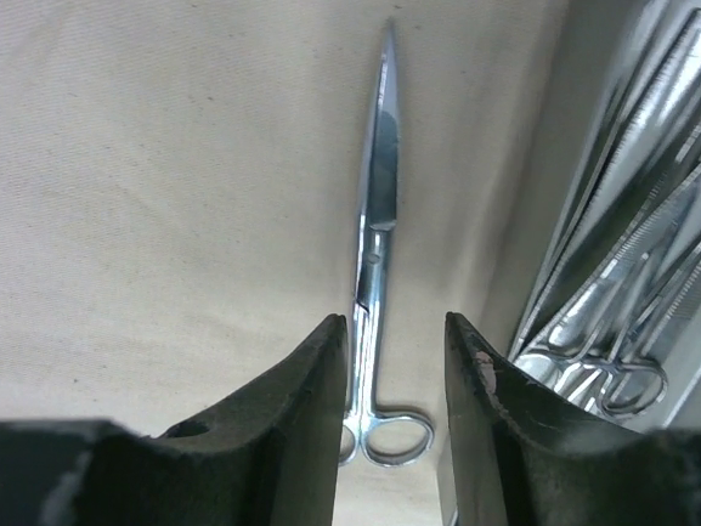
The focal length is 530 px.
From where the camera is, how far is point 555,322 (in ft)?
0.54

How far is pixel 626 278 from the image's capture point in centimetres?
15.4

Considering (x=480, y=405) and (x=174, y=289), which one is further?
(x=174, y=289)

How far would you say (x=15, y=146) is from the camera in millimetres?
133

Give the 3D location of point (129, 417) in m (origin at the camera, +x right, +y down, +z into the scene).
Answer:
(-0.077, 0.054, 0.191)

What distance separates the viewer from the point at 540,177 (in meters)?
0.13

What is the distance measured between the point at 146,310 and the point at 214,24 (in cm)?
8.6

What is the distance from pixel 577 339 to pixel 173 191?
0.13 metres

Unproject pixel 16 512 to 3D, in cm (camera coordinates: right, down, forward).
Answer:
(-2.0, 1.5, 3.3)

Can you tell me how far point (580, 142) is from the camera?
5.07 inches

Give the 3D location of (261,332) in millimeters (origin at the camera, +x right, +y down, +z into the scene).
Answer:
(-27, 22, 168)

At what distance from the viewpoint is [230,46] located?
0.389ft

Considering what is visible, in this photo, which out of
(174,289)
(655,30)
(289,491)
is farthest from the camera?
(174,289)

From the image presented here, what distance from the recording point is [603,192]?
0.451ft

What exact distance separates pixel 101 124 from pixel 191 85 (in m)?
0.02

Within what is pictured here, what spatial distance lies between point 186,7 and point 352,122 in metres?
0.04

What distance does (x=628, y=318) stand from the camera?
0.536 feet

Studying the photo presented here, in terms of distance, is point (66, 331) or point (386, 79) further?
point (66, 331)

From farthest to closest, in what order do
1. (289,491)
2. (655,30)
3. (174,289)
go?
(174,289), (655,30), (289,491)

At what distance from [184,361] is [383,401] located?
0.07 meters

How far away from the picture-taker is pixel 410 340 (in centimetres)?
16.9

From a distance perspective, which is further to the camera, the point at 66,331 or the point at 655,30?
the point at 66,331

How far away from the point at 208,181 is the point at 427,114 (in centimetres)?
5.8
